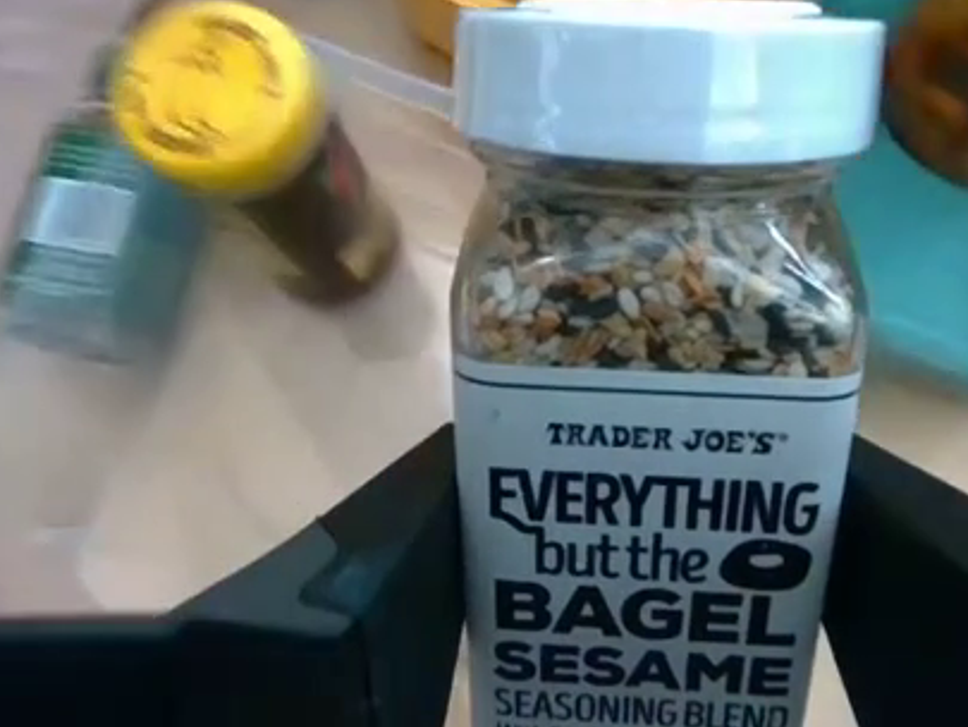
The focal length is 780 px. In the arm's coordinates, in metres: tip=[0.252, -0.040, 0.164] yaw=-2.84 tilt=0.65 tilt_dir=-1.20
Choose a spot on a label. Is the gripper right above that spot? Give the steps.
Label: pixel (498, 608)
Going straight down, the gripper lands at: (647, 451)
Offset right in the picture ≈ -0.017 m
Offset up in the picture ≈ -0.020 m
Picture right, in the arm's axes = (cos(yaw), sin(yaw)) = (cos(-2.84), sin(-2.84)) = (-0.955, -0.297)
Picture up, in the arm's axes = (-sin(yaw), cos(yaw)) = (0.297, -0.955)
Move = offset right × picture right + offset up × picture up = -0.017 × (-0.955, -0.297) + (-0.020) × (0.297, -0.955) = (0.010, 0.024) m
Target = tip + move = (0.252, -0.040) + (0.010, 0.024) = (0.262, -0.016) m
Length of the move = √(0.010² + 0.024²) = 0.026 m
Lined up (within 0.02 m)? 0.026 ≥ 0.02, so no
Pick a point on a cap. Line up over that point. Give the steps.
Cap: pixel (663, 77)
Going straight down, the gripper lands at: (647, 451)
Offset right in the picture ≈ 0.000 m
Offset up in the picture ≈ 0.024 m
Picture right, in the arm's axes = (cos(yaw), sin(yaw)) = (cos(-2.84), sin(-2.84)) = (-0.955, -0.297)
Picture up, in the arm's axes = (-sin(yaw), cos(yaw)) = (0.297, -0.955)
Move = offset right × picture right + offset up × picture up = 0.000 × (-0.955, -0.297) + 0.024 × (0.297, -0.955) = (0.007, -0.023) m
Target = tip + move = (0.252, -0.040) + (0.007, -0.023) = (0.259, -0.063) m
Length of the move = √(0.007² + (-0.023)²) = 0.024 m
Lined up already (within 0.02 m)? 0.024 ≥ 0.02, so no
